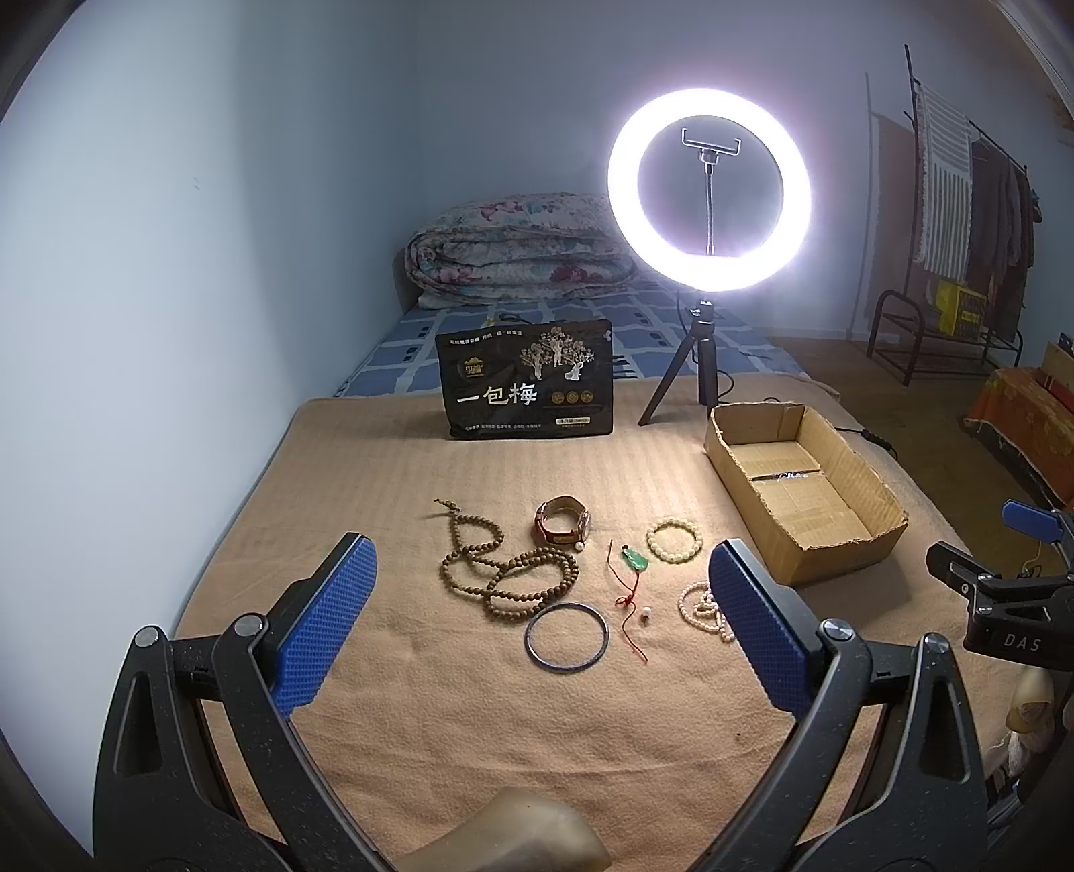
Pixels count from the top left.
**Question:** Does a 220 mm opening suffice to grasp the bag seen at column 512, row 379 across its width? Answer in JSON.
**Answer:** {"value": true}

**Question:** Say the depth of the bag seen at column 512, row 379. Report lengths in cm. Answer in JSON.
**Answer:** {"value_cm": 57}

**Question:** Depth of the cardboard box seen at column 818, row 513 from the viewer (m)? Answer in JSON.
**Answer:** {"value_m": 0.41}

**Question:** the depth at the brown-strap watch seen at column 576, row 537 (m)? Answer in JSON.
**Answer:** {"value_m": 0.41}

